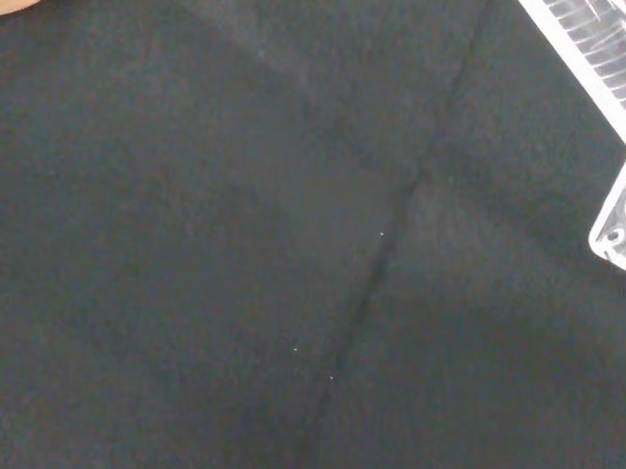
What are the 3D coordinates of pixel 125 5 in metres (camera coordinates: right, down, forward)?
(-0.068, -0.083, 0.245)

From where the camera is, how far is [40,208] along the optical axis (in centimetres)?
21.6

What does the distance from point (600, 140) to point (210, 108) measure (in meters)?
0.197

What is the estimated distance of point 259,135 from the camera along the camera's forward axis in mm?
256

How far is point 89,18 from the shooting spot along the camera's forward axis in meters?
0.238

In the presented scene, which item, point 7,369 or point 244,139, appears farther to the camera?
point 244,139

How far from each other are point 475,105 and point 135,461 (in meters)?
0.204

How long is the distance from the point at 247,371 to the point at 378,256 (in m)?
0.070

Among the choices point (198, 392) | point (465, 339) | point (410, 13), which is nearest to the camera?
point (198, 392)

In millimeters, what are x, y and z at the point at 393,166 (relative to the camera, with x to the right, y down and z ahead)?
(33, -28, 279)

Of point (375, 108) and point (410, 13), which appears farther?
point (410, 13)

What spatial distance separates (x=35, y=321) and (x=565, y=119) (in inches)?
9.91

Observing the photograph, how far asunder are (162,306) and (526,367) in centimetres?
15.3

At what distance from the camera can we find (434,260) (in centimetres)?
27.7

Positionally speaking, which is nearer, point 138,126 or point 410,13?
point 138,126

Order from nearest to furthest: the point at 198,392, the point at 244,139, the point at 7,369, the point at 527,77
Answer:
1. the point at 7,369
2. the point at 198,392
3. the point at 244,139
4. the point at 527,77

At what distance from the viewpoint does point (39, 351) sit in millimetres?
207

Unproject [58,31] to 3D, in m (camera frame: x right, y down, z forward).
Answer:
(-0.087, -0.070, 0.232)

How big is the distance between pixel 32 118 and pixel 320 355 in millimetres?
127

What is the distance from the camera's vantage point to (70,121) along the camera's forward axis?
0.743ft

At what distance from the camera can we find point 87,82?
0.232 m

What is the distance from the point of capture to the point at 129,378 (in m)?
0.216

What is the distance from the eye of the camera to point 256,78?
26.1 cm
